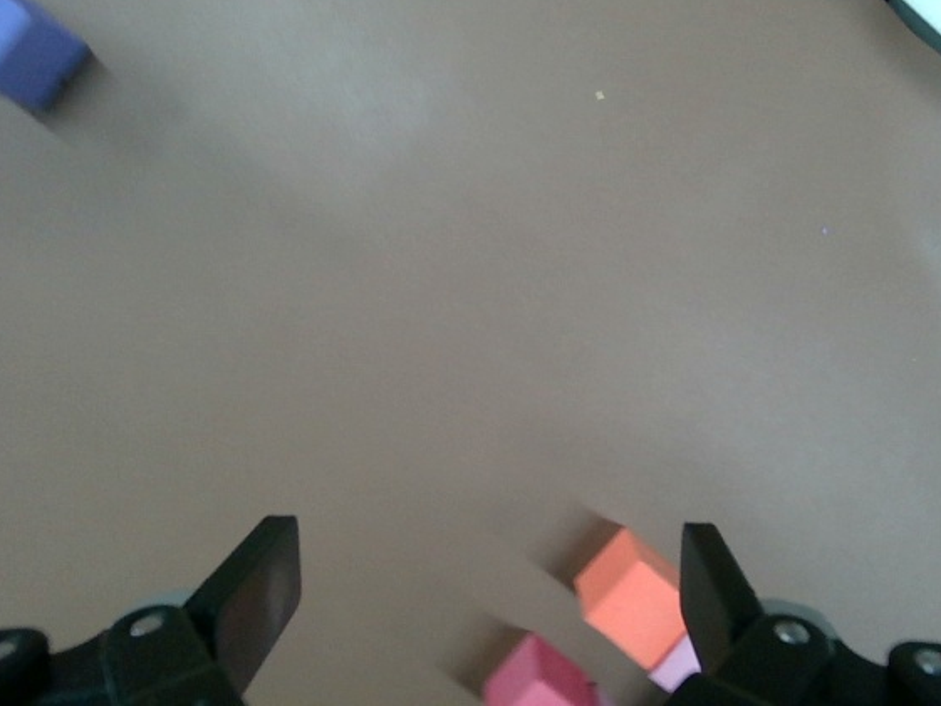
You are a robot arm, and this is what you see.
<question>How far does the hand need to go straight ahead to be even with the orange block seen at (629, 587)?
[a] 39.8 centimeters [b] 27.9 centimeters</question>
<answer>b</answer>
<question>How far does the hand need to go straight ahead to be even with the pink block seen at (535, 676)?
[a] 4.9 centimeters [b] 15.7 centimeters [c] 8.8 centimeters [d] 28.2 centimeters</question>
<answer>d</answer>
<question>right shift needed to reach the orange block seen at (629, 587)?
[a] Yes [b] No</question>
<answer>a</answer>
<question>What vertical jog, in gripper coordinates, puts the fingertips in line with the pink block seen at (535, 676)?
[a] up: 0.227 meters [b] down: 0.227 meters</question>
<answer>b</answer>
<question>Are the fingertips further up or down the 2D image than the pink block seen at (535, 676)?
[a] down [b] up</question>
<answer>b</answer>
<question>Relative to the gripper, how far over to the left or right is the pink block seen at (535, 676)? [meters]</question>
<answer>Right: 0.013 meters</answer>
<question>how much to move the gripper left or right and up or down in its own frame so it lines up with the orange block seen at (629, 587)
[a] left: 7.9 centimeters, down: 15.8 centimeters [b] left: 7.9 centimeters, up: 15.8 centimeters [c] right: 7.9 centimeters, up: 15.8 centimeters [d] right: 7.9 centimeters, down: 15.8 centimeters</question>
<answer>d</answer>
